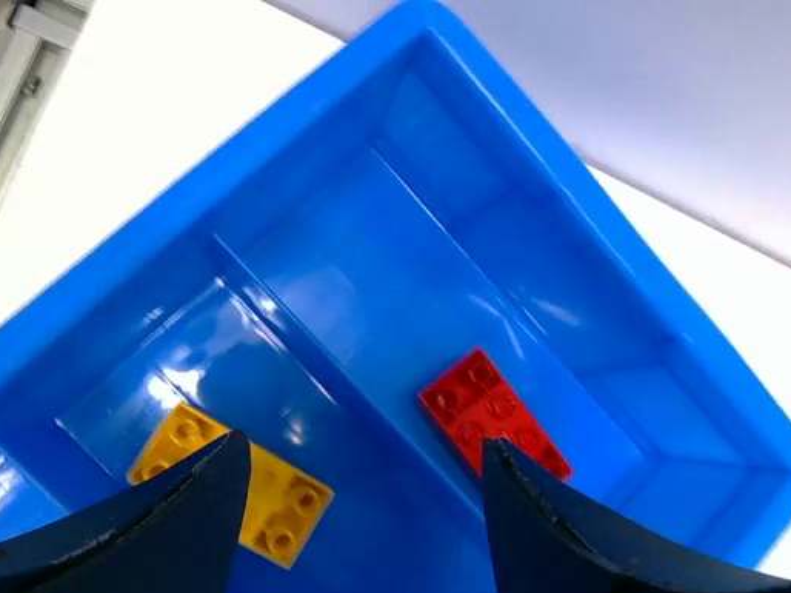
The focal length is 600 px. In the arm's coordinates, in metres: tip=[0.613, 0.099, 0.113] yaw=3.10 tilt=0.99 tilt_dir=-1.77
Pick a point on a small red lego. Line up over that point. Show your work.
Small red lego: pixel (473, 401)
Going straight down, the gripper lands at: (322, 439)
Error right in the picture: about 0.055 m
Error up in the picture: about 0.015 m
Picture right, in the arm's axes = (cos(yaw), sin(yaw)) = (cos(3.10), sin(3.10)) = (-0.999, 0.042)
Picture up, in the arm's axes = (-sin(yaw), cos(yaw)) = (-0.042, -0.999)
Move = error right * picture right + error up * picture up = 0.055 * (-0.999, 0.042) + 0.015 * (-0.042, -0.999) = (-0.056, -0.013) m
Target = tip + move = (0.613, 0.099) + (-0.056, -0.013) = (0.557, 0.086) m
Length of the move = sqrt((-0.056)^2 + (-0.013)^2) = 0.057 m
Lined up already (within 0.02 m)? 0.057 >= 0.02, so no
